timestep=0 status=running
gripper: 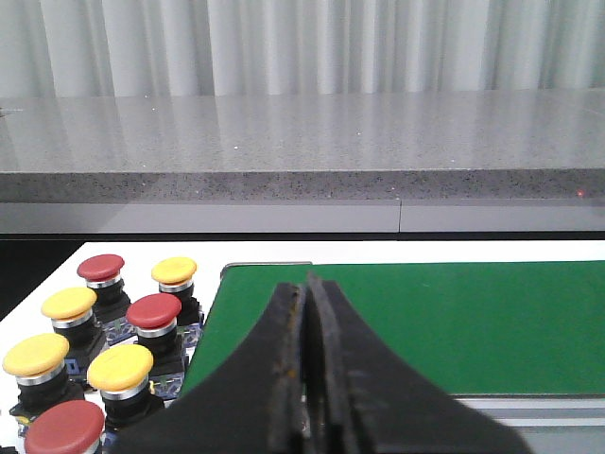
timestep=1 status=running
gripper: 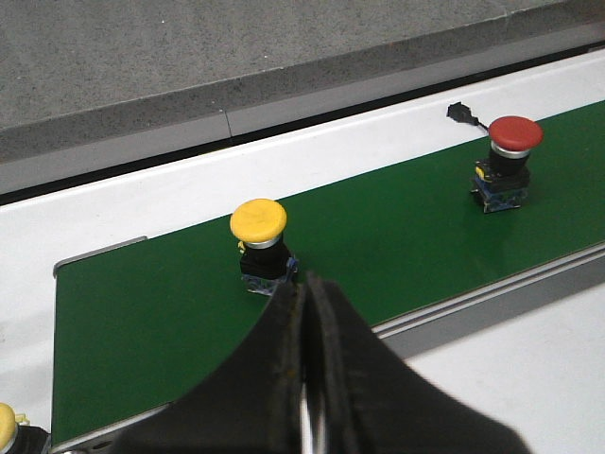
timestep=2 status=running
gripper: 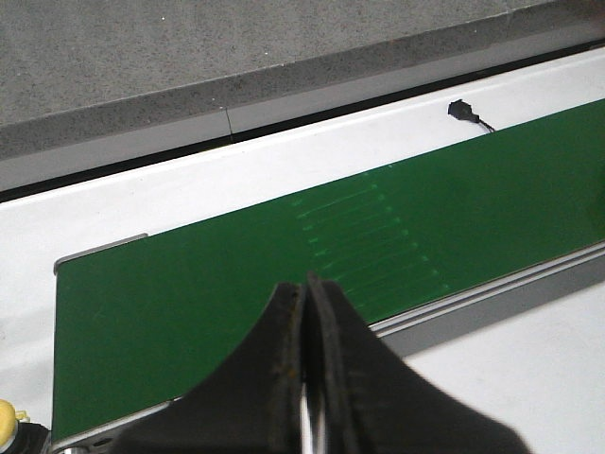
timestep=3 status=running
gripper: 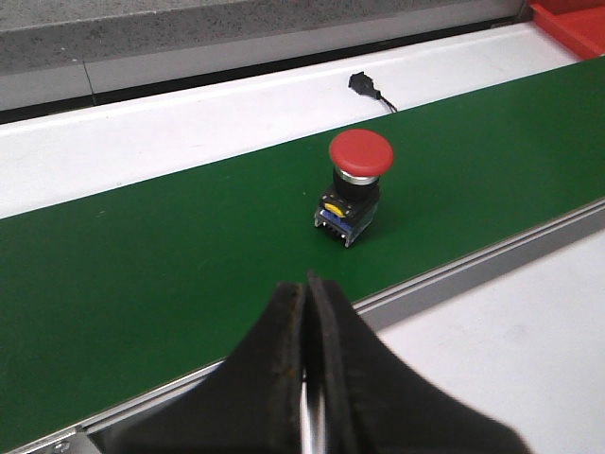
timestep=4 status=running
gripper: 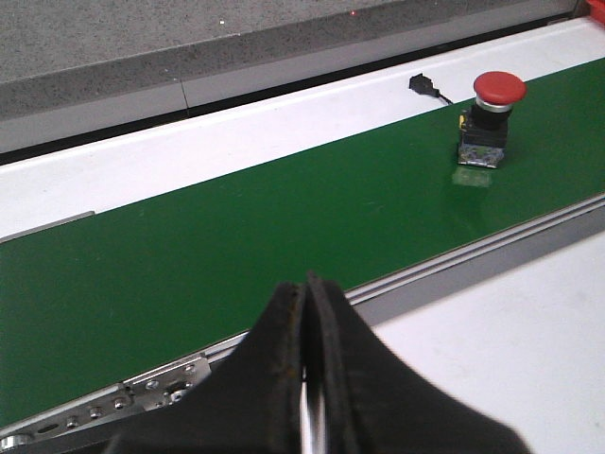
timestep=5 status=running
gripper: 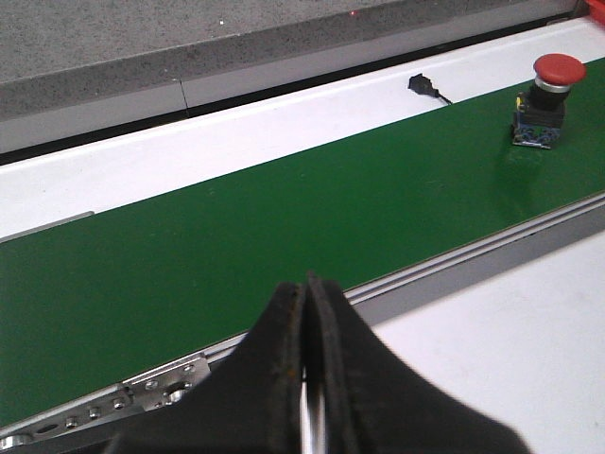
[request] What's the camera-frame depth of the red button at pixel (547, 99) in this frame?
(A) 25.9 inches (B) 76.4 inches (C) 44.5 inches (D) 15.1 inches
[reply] (D)
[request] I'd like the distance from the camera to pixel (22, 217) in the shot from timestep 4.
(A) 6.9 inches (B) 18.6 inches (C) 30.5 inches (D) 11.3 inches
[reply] (B)
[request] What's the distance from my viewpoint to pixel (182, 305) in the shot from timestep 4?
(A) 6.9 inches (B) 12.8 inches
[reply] (B)
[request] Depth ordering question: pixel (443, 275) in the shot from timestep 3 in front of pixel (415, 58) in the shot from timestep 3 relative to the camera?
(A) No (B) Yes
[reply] (B)
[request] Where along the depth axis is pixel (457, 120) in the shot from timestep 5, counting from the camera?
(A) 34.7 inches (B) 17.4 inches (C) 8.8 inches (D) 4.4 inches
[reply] (B)
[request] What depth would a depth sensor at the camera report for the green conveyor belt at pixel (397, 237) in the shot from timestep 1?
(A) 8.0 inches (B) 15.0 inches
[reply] (B)
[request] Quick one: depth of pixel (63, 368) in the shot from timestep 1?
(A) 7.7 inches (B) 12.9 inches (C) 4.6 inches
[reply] (B)
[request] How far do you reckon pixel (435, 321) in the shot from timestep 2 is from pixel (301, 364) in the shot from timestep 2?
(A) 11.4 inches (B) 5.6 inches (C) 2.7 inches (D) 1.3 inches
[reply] (A)
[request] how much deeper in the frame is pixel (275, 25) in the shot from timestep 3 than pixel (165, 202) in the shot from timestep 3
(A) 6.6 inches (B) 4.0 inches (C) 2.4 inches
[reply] (A)
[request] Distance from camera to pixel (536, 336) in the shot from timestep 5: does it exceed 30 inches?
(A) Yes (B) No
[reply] (B)
